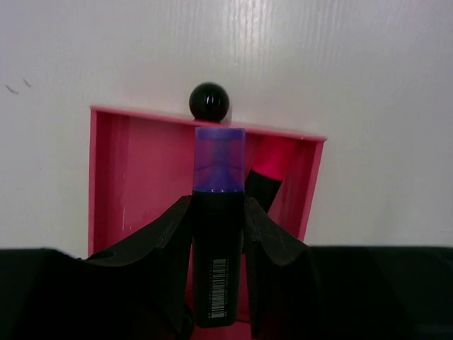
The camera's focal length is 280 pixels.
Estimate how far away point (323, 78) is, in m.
0.217
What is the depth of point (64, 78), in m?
0.236
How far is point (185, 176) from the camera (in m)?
0.244
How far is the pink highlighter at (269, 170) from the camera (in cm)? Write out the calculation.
Real size ≈ 2.7 cm
Endpoints: (252, 164), (284, 177)
Apparent size = √((284 - 252)² + (177 - 164)²) = 35 px
Distance = focal length · real size / apparent size = 280 · 2.7 / 35 = 21.6 cm
